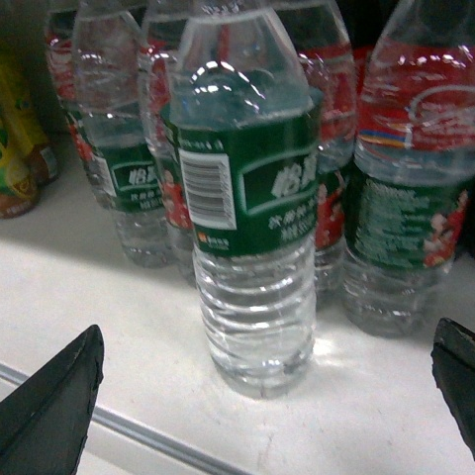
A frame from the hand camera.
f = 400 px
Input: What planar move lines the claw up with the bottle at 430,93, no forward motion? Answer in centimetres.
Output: The end effector points straight at the bottle at 430,93 after shifting 7.9 cm right and 4.2 cm up.
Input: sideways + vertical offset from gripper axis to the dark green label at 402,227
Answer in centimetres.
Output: To center the dark green label at 402,227 on the tool axis, the gripper moves 8.0 cm right and 2.4 cm down.
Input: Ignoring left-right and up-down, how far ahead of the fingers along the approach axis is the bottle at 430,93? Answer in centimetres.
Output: The gripper's remaining advance to be level with the bottle at 430,93 is 10.9 cm.
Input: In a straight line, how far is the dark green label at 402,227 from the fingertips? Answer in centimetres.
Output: The straight-line distance between the gripper tips and the dark green label at 402,227 is 13.6 cm.
